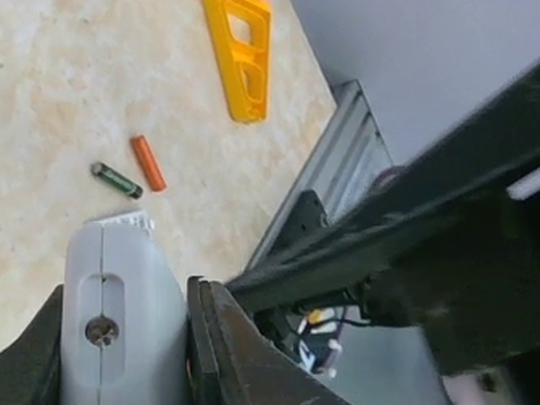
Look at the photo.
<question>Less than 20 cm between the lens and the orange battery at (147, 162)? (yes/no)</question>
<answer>No.</answer>
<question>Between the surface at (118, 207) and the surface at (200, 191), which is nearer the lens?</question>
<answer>The surface at (118, 207).</answer>
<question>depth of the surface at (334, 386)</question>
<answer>Around 70.3 cm.</answer>
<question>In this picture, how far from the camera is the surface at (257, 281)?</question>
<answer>Around 19.1 cm.</answer>
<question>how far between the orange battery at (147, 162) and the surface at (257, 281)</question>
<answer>Around 33.2 cm.</answer>
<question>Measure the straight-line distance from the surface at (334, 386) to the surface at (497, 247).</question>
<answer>Around 52.4 cm.</answer>
